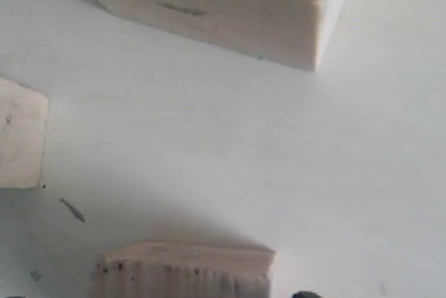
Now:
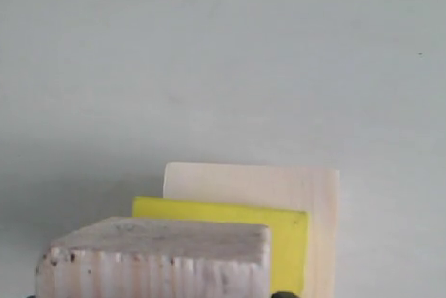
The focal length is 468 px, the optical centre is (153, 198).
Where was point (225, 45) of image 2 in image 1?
out of view
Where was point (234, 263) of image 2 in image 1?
moved
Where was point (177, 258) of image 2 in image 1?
moved
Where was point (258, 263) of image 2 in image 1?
moved
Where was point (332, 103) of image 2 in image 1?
out of view
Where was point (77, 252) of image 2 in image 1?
moved
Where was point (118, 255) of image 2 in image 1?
moved
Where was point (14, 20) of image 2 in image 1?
out of view
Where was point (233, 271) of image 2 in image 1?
moved
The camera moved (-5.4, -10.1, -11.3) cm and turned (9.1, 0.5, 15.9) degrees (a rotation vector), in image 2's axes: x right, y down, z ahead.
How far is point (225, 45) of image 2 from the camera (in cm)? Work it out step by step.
Match in image 1: out of view, so can't triangulate
Estimated depth ≈ 30.9 cm
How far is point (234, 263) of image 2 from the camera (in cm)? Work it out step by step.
Match in image 1: it moved, so can't triangulate
Estimated depth ≈ 9.1 cm
